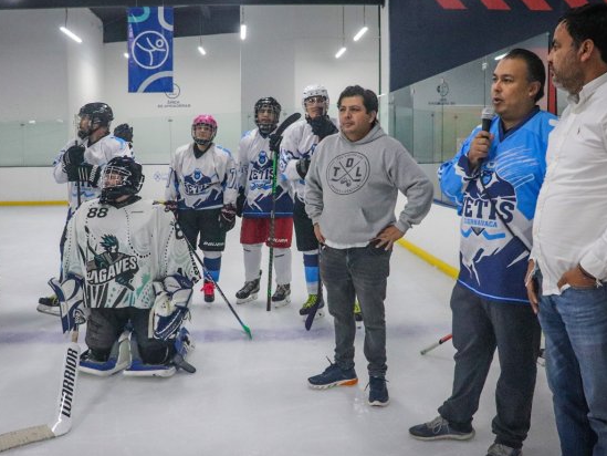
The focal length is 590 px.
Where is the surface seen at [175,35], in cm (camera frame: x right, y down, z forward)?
(-326, -488, 1485)

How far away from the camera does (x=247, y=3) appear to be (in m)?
8.81

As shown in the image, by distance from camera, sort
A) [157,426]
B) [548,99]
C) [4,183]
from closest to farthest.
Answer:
[157,426] < [548,99] < [4,183]

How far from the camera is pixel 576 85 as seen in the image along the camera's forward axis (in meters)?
1.51

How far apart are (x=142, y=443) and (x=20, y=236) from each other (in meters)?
6.33

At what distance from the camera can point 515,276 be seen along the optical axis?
183 cm

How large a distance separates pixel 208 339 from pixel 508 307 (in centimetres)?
199

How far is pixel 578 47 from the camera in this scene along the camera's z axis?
1.47 metres

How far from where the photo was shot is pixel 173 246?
272 cm

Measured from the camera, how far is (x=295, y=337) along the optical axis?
3508 mm

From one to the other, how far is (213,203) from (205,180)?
0.18 meters

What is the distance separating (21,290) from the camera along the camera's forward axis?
4584 millimetres

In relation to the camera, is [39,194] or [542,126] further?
[39,194]

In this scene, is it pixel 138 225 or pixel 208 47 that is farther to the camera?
pixel 208 47

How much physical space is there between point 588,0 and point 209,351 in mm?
6186

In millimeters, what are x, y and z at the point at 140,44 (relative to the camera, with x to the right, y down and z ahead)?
(-2100, -2364, 7513)

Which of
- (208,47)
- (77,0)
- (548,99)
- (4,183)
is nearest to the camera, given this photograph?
(548,99)

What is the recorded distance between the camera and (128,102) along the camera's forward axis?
49.0ft

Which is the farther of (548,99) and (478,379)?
(548,99)

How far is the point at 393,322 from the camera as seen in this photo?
152 inches

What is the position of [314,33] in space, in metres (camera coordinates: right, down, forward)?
(0.22, -4.04, 12.35)

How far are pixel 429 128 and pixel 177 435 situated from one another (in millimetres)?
5448

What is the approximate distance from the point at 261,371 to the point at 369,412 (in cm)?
67
